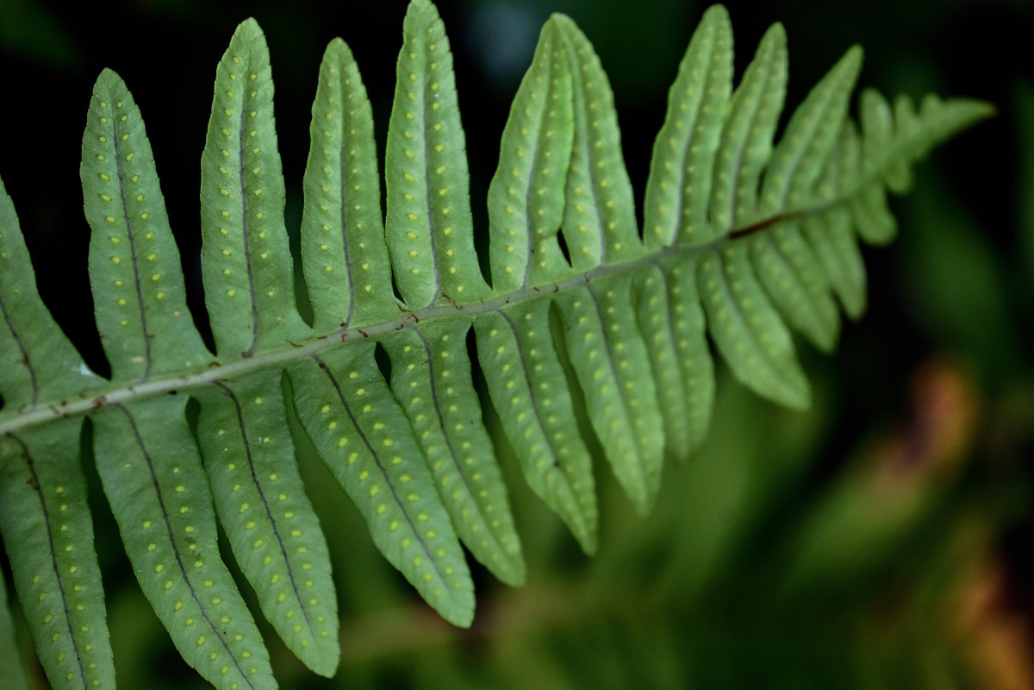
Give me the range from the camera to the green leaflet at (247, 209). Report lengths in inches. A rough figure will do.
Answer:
5
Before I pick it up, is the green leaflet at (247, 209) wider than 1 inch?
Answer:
Nope
